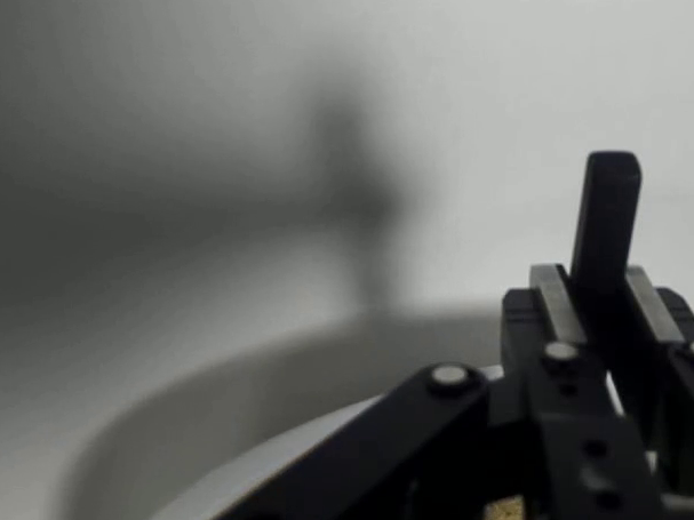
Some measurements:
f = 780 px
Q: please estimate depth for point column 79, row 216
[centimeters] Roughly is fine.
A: 21cm
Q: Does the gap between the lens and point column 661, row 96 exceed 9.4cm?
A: Yes
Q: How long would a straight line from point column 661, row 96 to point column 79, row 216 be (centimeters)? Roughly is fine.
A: 17cm
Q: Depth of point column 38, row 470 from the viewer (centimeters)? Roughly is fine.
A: 25cm
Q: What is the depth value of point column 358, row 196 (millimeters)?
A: 224mm
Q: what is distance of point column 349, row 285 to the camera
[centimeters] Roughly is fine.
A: 24cm
